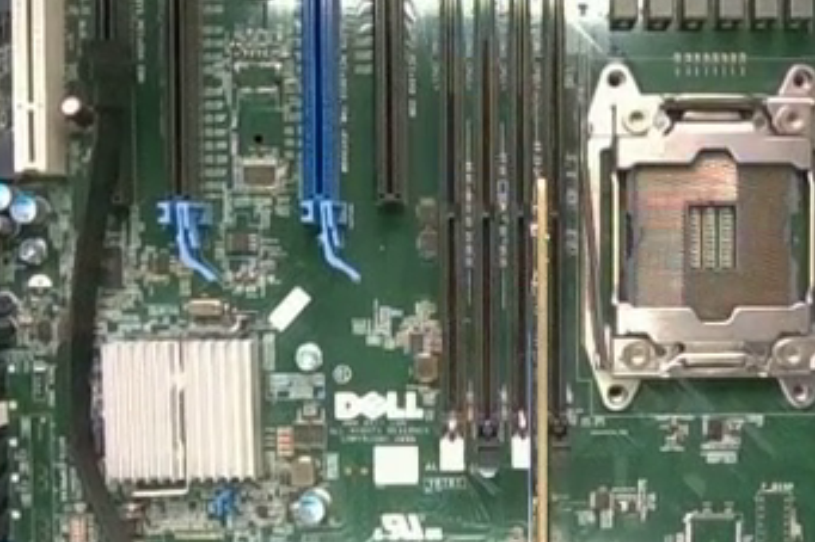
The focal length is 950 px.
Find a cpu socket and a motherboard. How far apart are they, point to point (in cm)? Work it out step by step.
Cpu socket: pixel (711, 251), depth: about 28.3 cm
Motherboard: pixel (385, 311), depth: about 28.5 cm
Difference in the image plane: about 9.9 cm
Depth difference = 28.5 - 28.3 = 0.2 cm
Distance = sqrt(difference in the image plane^2 + depth difference^2) = sqrt(9.9^2 + 0.2^2) = 9.9 cm
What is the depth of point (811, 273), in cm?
28.3
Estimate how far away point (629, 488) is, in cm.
28.9
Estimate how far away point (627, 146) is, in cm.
28.0
